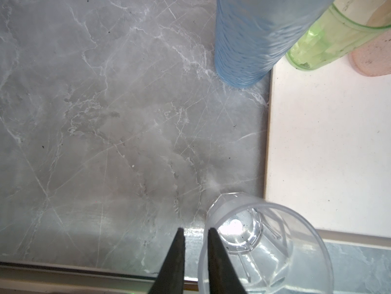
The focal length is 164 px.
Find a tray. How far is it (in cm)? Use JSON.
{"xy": [348, 153], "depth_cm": 19.2}
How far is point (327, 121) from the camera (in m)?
0.195
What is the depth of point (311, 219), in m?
0.185
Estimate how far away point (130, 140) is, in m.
0.201
